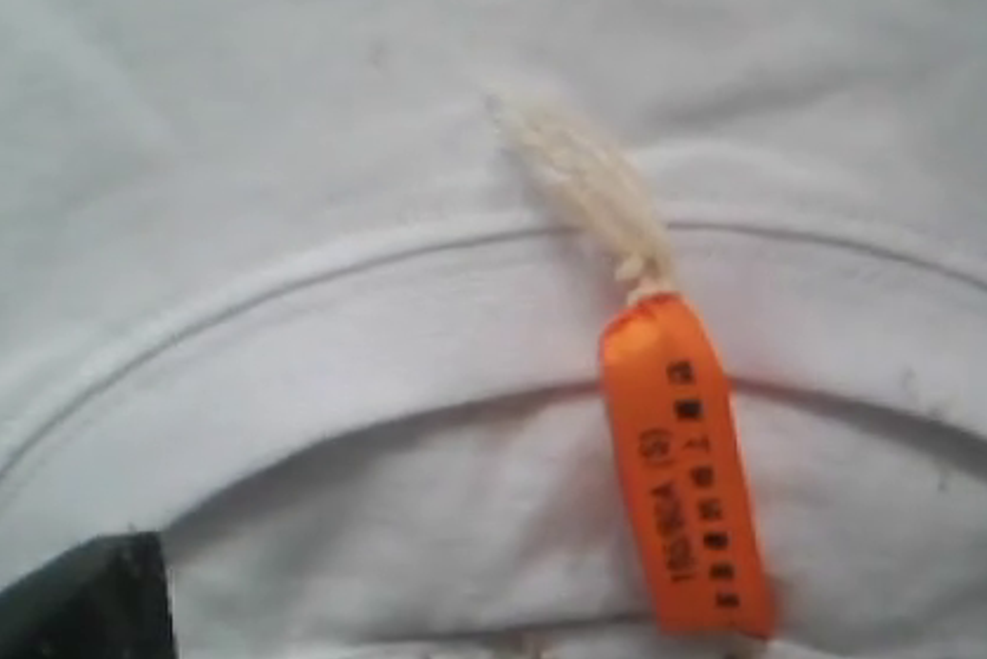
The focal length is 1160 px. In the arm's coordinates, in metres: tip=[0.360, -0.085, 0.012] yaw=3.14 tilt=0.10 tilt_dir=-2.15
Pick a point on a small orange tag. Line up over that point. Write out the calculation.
Small orange tag: at (683, 480)
Going straight down, the gripper lands at: (632, 551)
Error right in the image ≈ 0.006 m
Error up in the image ≈ 0.010 m
Image right, in the arm's axes = (cos(yaw), sin(yaw)) = (cos(3.14), sin(3.14)) = (-1.000, 0.002)
Image up, in the arm's axes = (-sin(yaw), cos(yaw)) = (-0.002, -1.000)
Move = error right × image right + error up × image up = 0.006 × (-1.000, 0.002) + 0.010 × (-0.002, -1.000) = (-0.006, -0.010) m
New position = tip + move = (0.360, -0.085) + (-0.006, -0.010) = (0.354, -0.095) m
Distance to move = √((-0.006)² + (-0.010)²) = 0.012 m
Lined up already (within 0.02 m)? 0.012 < 0.02, so yes
